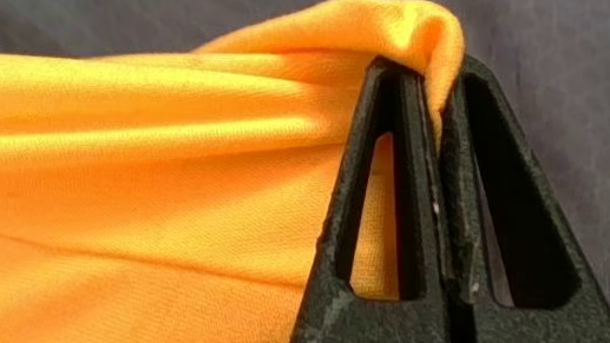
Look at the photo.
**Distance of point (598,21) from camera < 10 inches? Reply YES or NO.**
YES

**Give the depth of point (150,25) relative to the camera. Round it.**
8 inches

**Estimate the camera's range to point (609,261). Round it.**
8 inches

